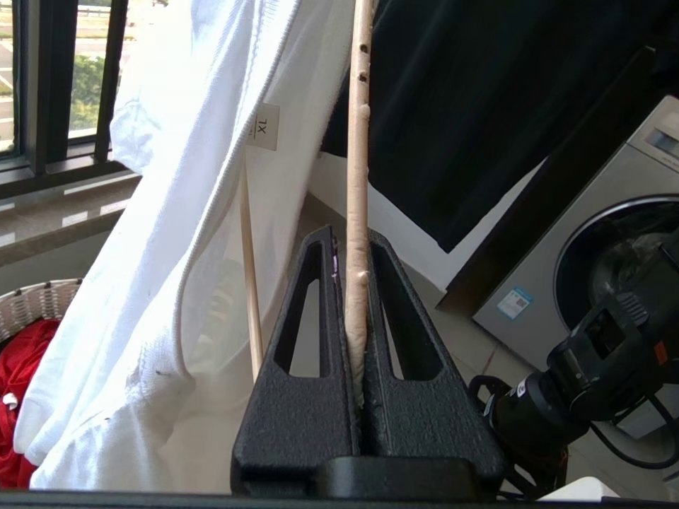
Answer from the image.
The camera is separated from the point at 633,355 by 0.46m.
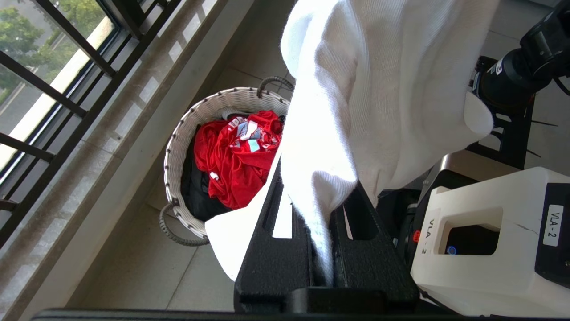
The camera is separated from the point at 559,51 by 0.43m.
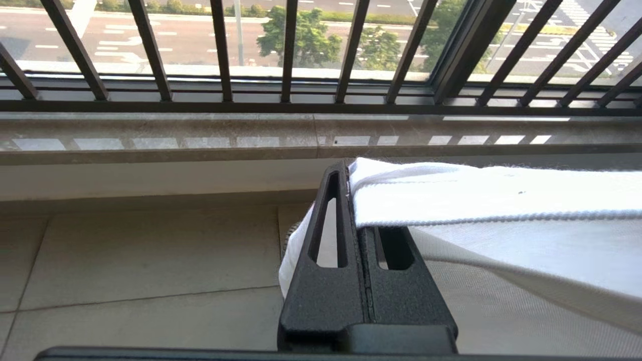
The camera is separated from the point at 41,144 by 0.72m.
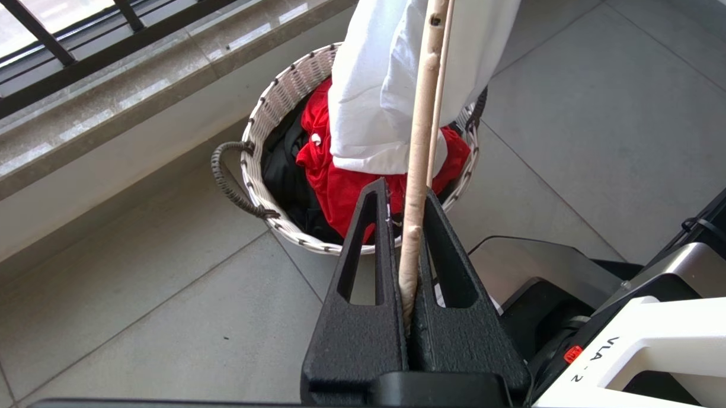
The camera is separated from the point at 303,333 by 0.85m.
